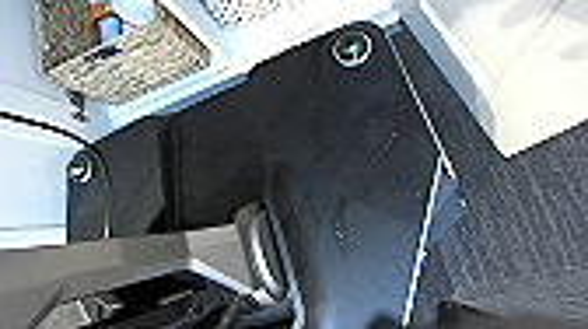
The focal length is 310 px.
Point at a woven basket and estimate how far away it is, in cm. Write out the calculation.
Position in the image: (120, 68)
Edge pixels: (42, 50), (207, 57)
Apparent size = √((207 - 42)² + (57 - 50)²) = 165 px
Actual size ≈ 36.7 cm
Distance from the camera = focal length × actual size / apparent size = 310 × 36.7 / 165 = 69.0 cm
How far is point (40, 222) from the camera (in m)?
0.601
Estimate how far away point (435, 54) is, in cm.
59.9
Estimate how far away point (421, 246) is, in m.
0.368
